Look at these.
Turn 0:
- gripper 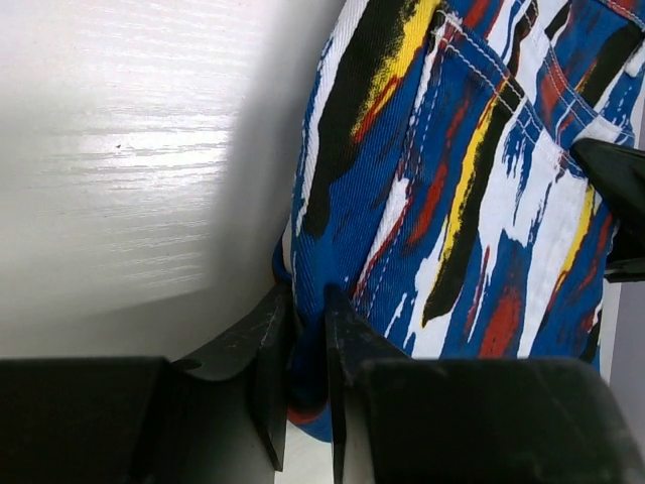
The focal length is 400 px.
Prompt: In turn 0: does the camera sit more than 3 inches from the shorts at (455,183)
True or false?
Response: true

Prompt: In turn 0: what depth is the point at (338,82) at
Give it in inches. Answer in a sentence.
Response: Judging by eye, the point at (338,82) is 5.0 inches from the camera.

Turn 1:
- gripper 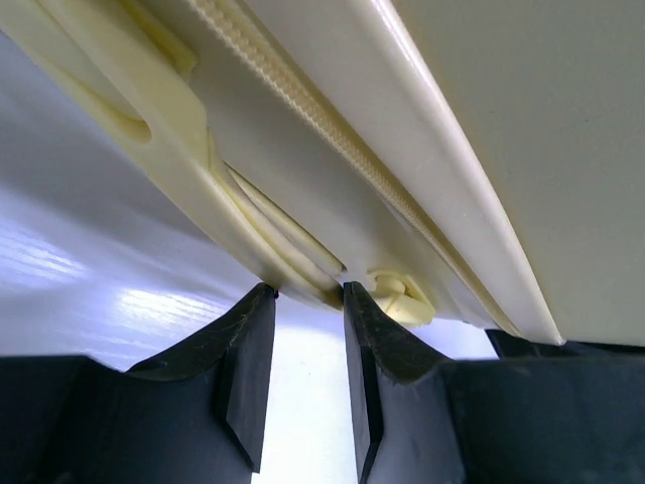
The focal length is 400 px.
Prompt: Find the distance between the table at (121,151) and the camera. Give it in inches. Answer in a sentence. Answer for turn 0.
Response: Measured from the camera, the table at (121,151) is 4.3 inches away.

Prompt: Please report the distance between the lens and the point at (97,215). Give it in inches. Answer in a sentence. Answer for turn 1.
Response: The image puts the point at (97,215) at a depth of 6.5 inches.

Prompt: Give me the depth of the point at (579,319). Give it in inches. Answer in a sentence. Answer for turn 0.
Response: The point at (579,319) lies at roughly 9.5 inches from the camera.

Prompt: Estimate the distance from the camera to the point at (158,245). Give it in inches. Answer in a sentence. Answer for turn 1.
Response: The point at (158,245) lies at roughly 7.3 inches from the camera.

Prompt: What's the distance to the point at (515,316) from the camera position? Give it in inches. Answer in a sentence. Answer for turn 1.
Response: The point at (515,316) appears at a camera distance of 6.5 inches.

